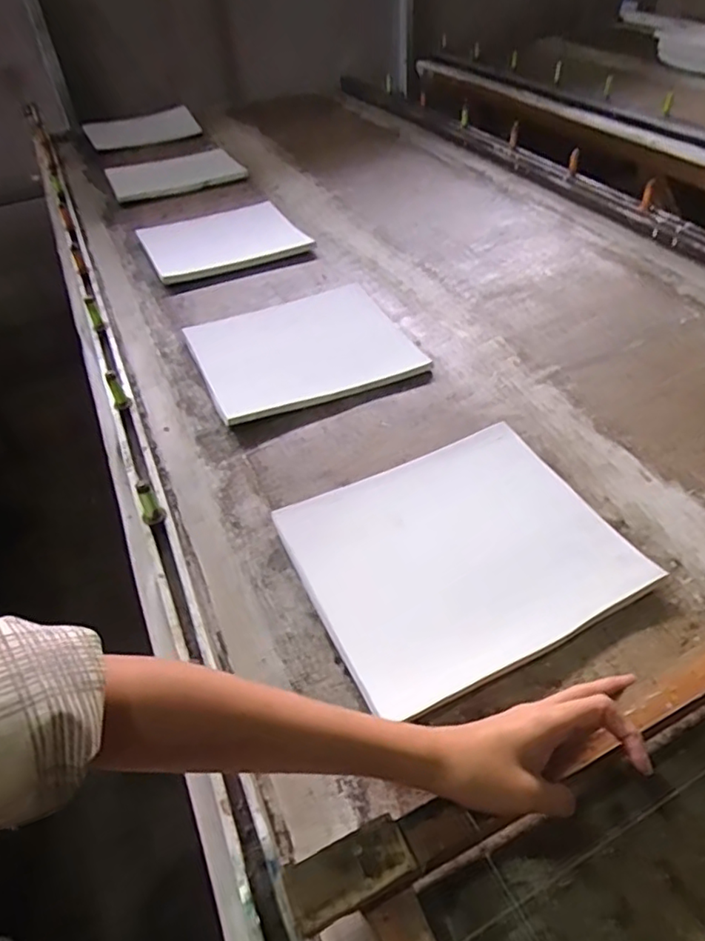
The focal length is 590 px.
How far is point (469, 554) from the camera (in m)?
0.534
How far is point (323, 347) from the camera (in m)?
0.784
